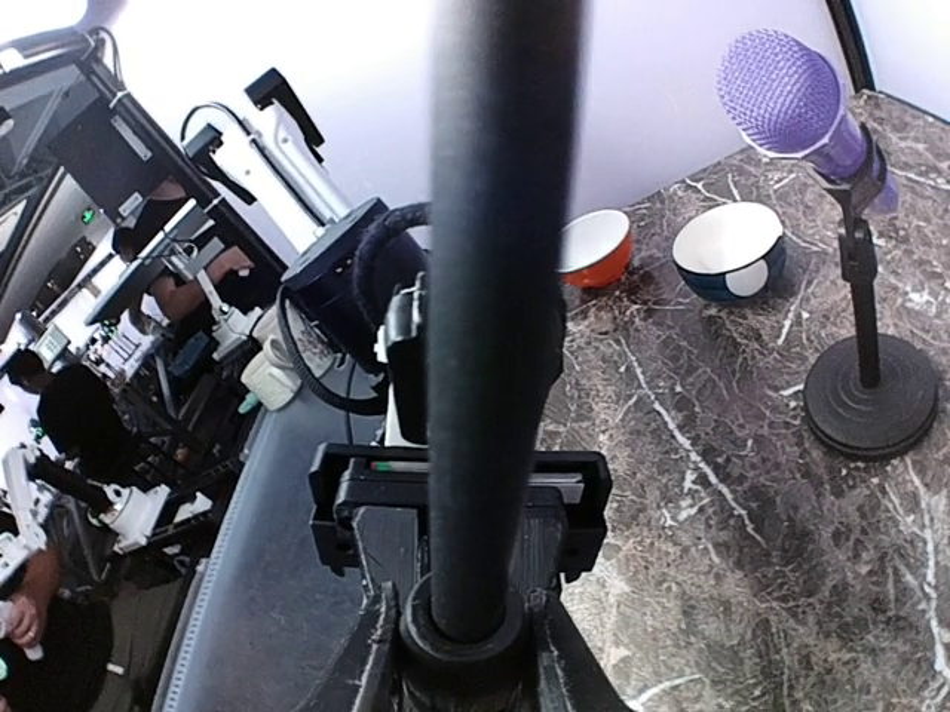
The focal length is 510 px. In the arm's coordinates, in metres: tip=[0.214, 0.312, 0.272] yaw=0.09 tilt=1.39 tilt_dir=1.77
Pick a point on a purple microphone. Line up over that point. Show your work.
Purple microphone: at (796, 98)
Spot straight below the gripper: below the picture
Gap right in the picture ≈ 0.141 m
Gap up in the picture ≈ 0.113 m
Picture right, in the arm's axes = (cos(yaw), sin(yaw)) = (cos(0.09), sin(0.09)) = (0.996, 0.090)
Picture up, in the arm's axes = (-sin(yaw), cos(yaw)) = (-0.090, 0.996)
Move = gap right * picture right + gap up * picture up = 0.141 * (0.996, 0.090) + 0.113 * (-0.090, 0.996) = (0.130, 0.125) m
New position = tip + move = (0.214, 0.312) + (0.130, 0.125) = (0.344, 0.437) m
Distance to move = sqrt(0.130^2 + 0.125^2) = 0.180 m
Lined up to begin with (within 0.02 m)? 0.180 >= 0.02, so no
